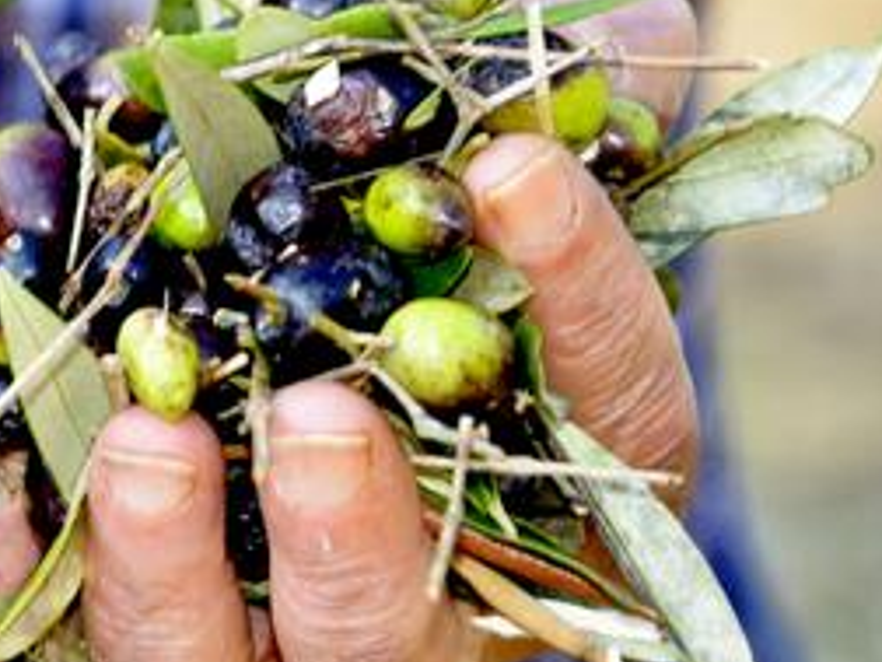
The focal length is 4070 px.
Q1. How wide is the olive at (323, 295), for grasping purposes? Answer in millimetres.
A1. Approx. 14 millimetres.

Q2. Estimate the camera's range to the olive at (323, 295). Answer in millimetres.
A2. Approx. 479 millimetres.

